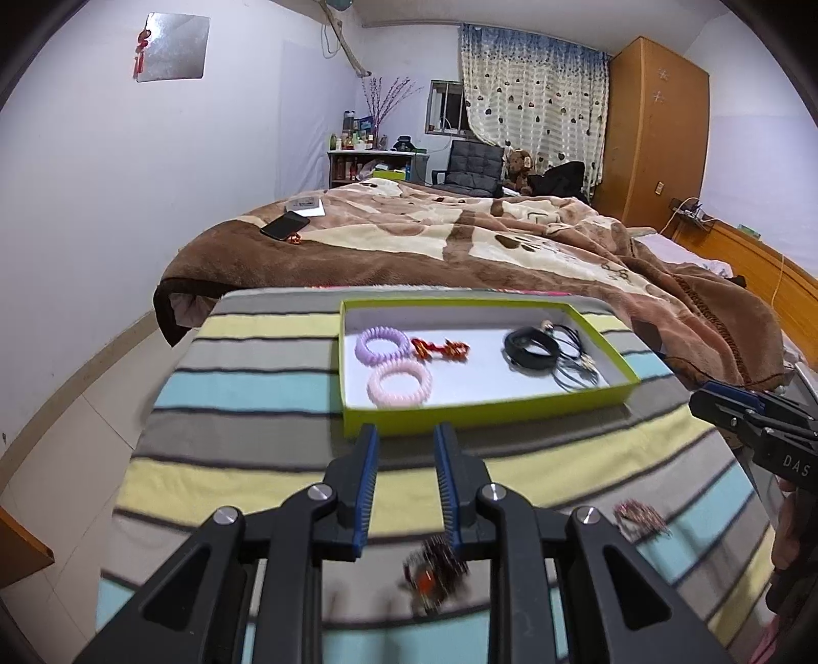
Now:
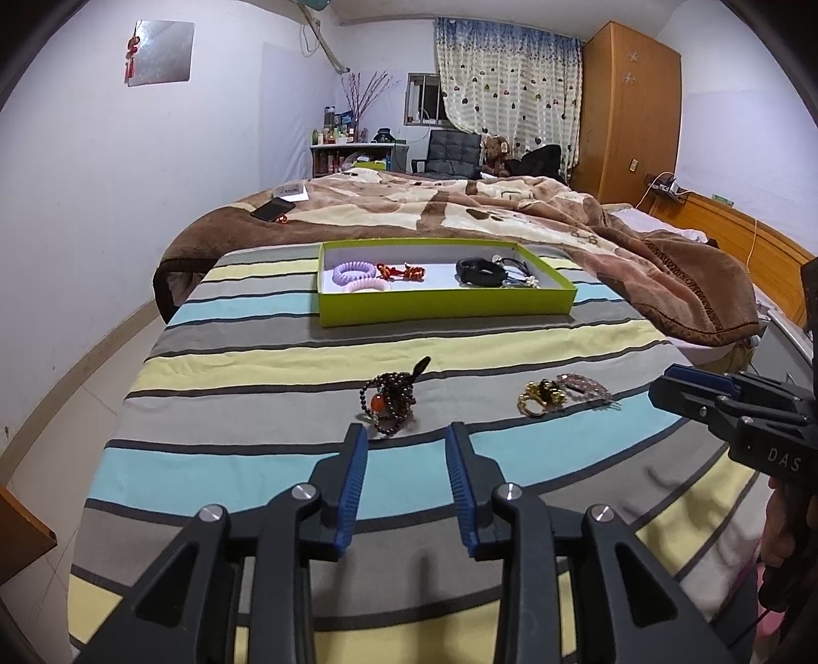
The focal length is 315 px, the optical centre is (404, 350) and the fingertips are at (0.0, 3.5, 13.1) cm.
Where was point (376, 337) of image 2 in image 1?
[416, 460]
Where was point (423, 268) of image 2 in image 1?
[466, 344]
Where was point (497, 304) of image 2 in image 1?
[556, 407]
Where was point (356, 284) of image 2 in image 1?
[387, 368]
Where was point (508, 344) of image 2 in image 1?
[567, 464]
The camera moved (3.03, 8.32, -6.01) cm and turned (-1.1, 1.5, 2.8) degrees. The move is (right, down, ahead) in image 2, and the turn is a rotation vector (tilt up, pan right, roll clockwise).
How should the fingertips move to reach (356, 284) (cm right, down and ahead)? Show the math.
In image 1: (387, 368)
Lens distortion: small
Without the rotation = (387, 368) rotated by (1.1, -1.5, -2.8) degrees = (379, 363)
Parallax in y = 363 - 284 = 79 px
Pixels from centre = 363 - 350 = 13 px
Depth = (focal length * move down - pixels from centre * move ahead) / parallax = (315 * 8.32 - 13 * (-6.01)) / 79 = (2620.8 - (-78.13)) / 79 = 2698.93 / 79 = 34.2 cm
Right of the camera ≈ -5.4 cm
Down from the camera ≈ -7.4 cm
Offset = (right, down, depth) - fingertips = (-5.4, -7.4, 34.2) - (0.0, 3.5, 13.1) = (-5.4, -10.9, 21.1) cm
Between the fingers? no
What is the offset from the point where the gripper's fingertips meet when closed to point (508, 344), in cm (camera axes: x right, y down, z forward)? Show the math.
In image 1: (567, 464)
Lens distortion: too large to triangulate
Estimated depth ≈ 27.2 cm
Right of the camera ≈ 9.3 cm
Down from the camera ≈ -0.6 cm
Offset = (right, down, depth) - fingertips = (9.3, -0.6, 27.2) - (0.0, 3.5, 13.1) = (9.3, -4.1, 14.1) cm
Between the fingers? no
